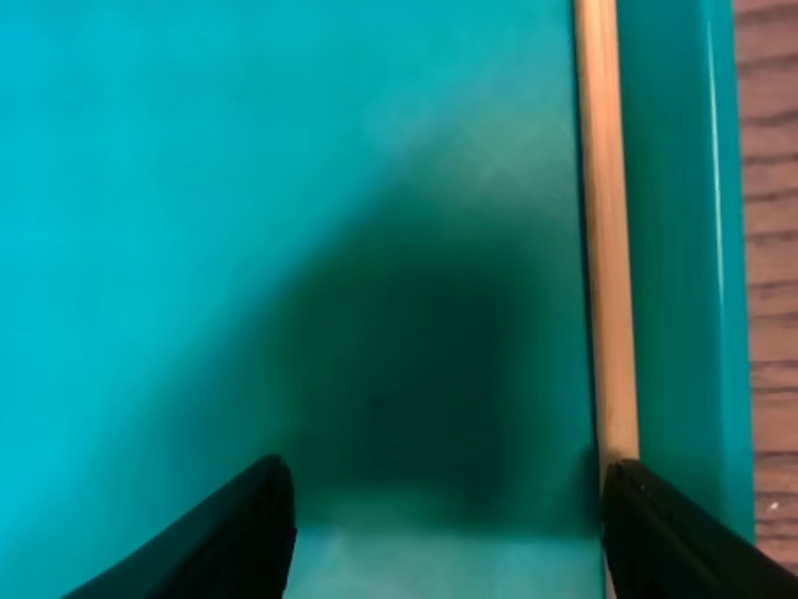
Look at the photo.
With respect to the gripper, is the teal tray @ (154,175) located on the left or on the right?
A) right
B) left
B)
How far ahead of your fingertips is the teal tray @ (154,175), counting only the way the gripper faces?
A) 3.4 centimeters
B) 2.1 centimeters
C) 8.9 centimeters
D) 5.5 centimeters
A)
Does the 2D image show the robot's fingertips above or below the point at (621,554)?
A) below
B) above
B)
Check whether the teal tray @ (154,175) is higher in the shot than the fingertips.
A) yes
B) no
A)
